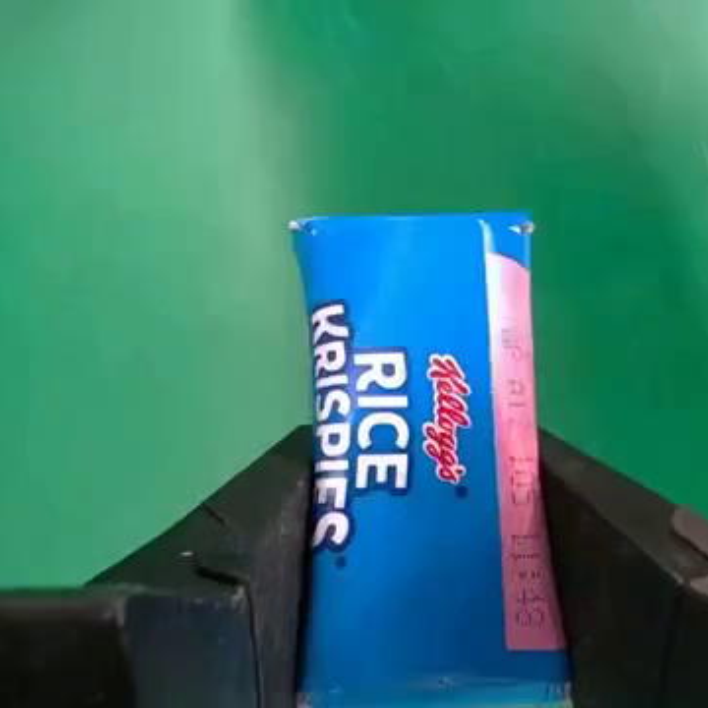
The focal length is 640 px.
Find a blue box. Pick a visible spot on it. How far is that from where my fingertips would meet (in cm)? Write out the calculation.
Where the fingertips would meet: pixel (431, 463), depth ≈ 10.9 cm
Blue box: pixel (425, 443), depth ≈ 8.5 cm
Forward = object depth - fingertip depth = 8.5 - 10.9 = -2.4 cm
Right of the fingertips ≈ -0.3 cm
Down from the fingertips ≈ -0.7 cm
Straight-line distance = √(forward² + right² + down²) = √((-2.4)² + (-0.3)² + (-0.7)²) = 2.5 cm
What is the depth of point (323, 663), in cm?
7.8
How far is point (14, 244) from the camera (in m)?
0.306
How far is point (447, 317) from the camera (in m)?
0.092
